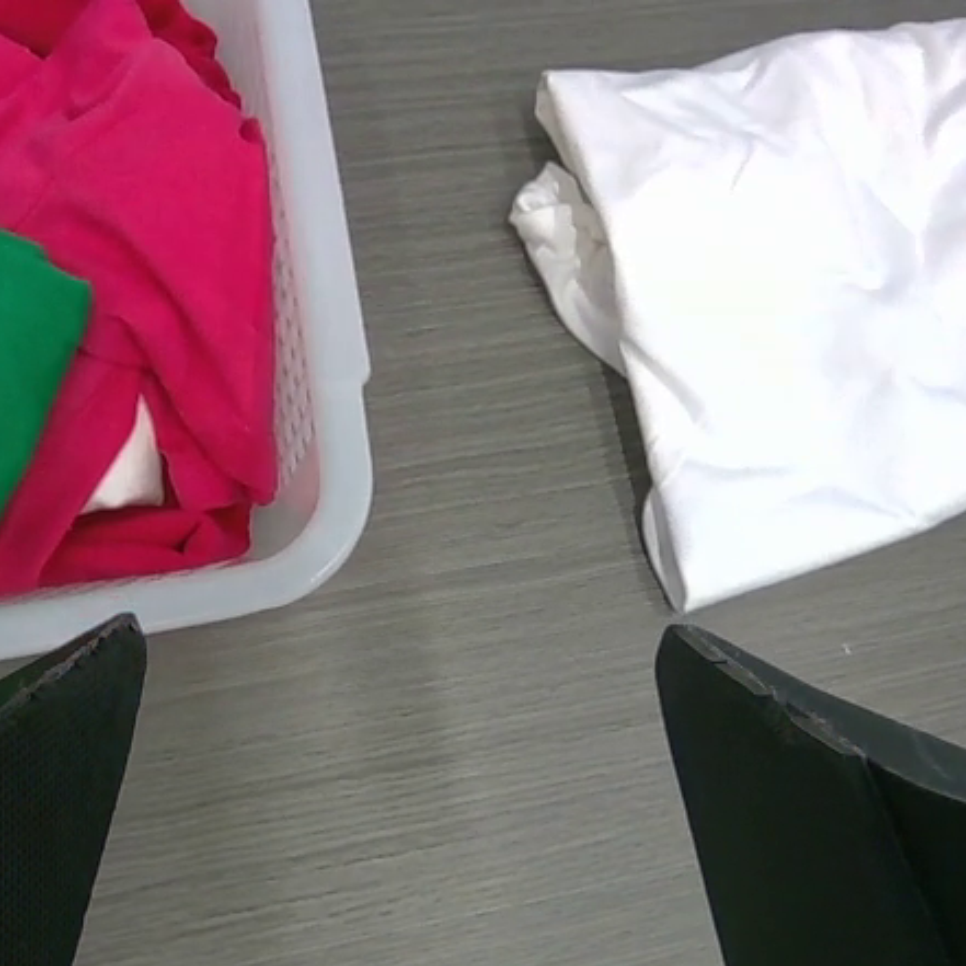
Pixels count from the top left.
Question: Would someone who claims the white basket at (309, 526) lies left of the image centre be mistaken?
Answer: no

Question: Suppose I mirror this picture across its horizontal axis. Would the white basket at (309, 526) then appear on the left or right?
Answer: left

